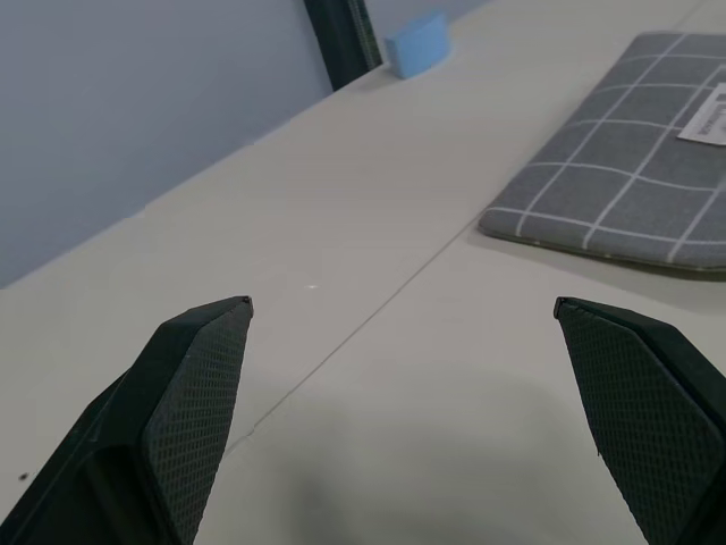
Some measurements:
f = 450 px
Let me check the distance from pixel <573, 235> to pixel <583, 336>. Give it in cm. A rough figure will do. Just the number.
14
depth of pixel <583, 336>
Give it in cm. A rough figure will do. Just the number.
9
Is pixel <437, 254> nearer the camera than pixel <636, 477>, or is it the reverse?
pixel <636, 477>
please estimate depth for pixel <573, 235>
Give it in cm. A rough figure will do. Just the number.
22
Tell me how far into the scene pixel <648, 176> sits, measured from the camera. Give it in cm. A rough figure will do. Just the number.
23
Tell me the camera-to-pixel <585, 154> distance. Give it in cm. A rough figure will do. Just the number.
25
